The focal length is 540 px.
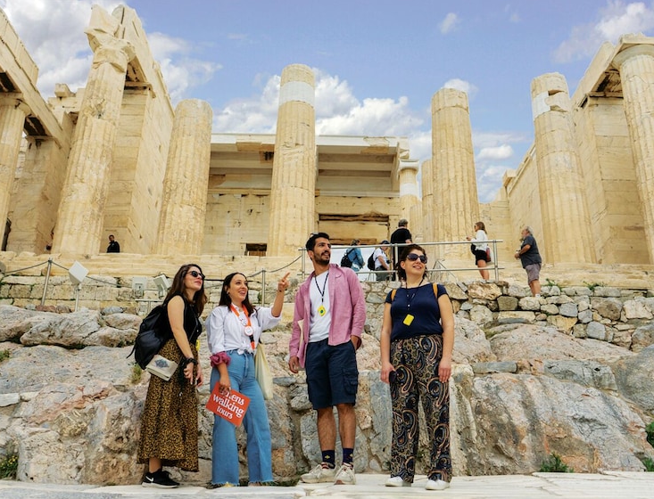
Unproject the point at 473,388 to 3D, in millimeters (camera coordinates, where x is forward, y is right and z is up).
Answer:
(5482, 1496, -1427)

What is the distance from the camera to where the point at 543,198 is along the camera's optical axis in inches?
658

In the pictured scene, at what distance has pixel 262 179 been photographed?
26.3m

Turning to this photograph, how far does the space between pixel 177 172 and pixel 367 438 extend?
43.4 feet

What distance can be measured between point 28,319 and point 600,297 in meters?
10.1

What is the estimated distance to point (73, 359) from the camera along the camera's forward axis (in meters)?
6.66

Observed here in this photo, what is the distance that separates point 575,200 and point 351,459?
1469 centimetres

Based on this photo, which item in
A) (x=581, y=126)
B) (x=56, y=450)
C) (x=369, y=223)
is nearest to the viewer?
(x=56, y=450)

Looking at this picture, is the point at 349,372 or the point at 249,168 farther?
the point at 249,168

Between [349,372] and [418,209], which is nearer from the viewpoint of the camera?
[349,372]

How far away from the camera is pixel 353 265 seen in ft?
39.2

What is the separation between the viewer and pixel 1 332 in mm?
7274

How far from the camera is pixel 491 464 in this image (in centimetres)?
485

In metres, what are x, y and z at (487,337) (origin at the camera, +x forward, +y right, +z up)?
(8.40, 2.52, -1.38)

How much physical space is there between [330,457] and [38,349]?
460cm

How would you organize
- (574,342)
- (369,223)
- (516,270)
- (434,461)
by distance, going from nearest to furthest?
(434,461) → (574,342) → (516,270) → (369,223)

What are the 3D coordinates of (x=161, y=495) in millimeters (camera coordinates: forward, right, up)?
(3033, -932, -1393)

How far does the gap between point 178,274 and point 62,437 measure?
1677mm

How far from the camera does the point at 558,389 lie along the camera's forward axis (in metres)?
5.46

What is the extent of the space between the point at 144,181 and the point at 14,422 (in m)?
15.9

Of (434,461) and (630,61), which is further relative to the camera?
(630,61)

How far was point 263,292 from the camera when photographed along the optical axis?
10723mm

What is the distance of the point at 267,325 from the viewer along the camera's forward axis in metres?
4.73
